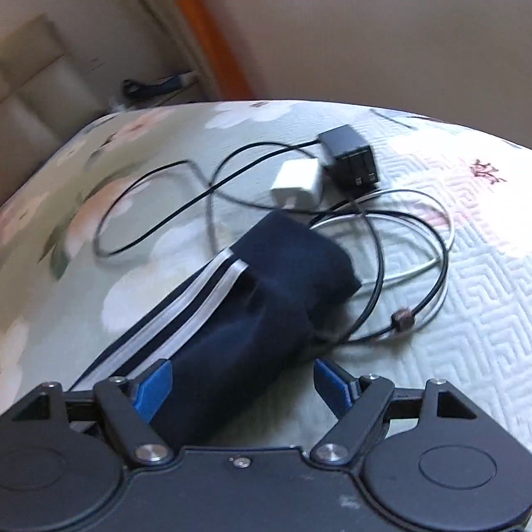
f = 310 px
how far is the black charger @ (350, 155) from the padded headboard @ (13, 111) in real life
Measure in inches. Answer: 50.9 in
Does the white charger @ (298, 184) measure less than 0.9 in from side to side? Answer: no
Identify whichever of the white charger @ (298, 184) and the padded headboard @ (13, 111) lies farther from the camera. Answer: the padded headboard
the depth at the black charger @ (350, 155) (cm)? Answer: 23.3 cm
